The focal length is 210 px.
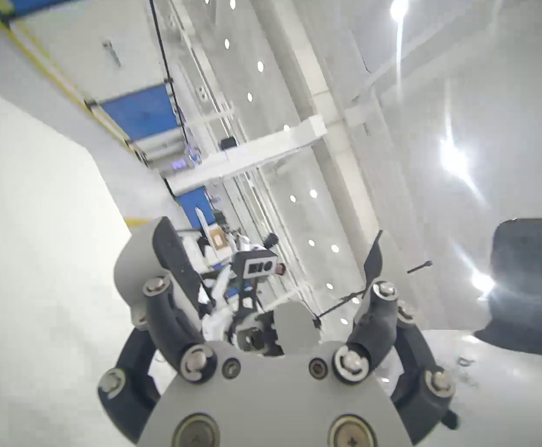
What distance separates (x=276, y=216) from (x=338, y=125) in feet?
10.453

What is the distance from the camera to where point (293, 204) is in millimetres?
6657

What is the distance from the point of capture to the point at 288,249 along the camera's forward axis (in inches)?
270.97

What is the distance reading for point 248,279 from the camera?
311 millimetres

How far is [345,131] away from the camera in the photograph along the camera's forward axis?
4785mm

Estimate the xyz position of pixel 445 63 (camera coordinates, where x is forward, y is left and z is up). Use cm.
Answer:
(280.8, -264.9, 243.8)

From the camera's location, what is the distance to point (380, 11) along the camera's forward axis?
10.367ft

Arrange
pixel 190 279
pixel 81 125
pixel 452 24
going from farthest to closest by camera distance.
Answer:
pixel 452 24 > pixel 81 125 > pixel 190 279

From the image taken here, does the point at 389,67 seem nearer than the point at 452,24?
No

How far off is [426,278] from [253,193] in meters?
5.040

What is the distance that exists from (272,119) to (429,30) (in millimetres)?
3589

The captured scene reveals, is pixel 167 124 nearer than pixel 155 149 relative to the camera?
Yes

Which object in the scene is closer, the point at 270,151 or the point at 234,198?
the point at 270,151

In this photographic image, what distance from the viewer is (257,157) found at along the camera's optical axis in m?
4.694

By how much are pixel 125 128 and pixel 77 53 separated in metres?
1.483

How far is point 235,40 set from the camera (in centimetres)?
500.9

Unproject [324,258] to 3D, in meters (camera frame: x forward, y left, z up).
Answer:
(6.695, -1.748, -1.133)

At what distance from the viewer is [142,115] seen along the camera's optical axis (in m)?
3.117

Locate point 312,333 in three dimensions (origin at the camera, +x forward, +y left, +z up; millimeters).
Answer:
(207, -42, -112)

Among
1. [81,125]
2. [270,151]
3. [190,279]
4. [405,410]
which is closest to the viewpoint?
[405,410]

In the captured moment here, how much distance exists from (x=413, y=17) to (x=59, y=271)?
191.75 inches

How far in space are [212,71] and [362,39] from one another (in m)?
3.498

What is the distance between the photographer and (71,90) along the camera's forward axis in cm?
211.4
